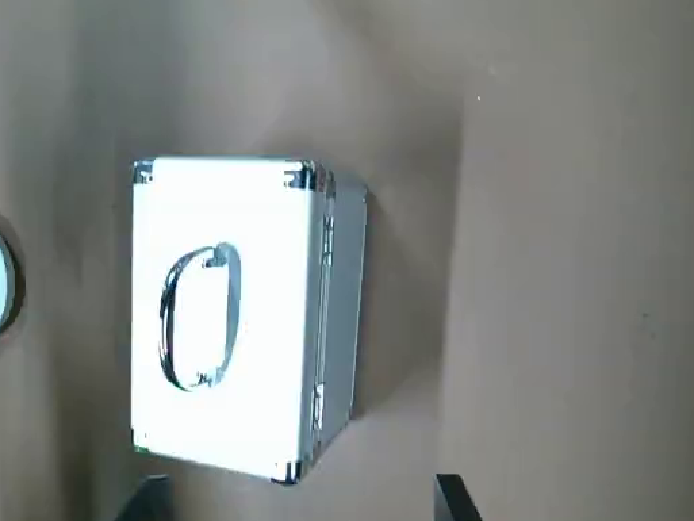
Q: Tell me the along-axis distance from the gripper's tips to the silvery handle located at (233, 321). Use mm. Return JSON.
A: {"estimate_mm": 246}
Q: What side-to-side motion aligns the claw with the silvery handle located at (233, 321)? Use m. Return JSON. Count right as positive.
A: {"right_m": -0.070}
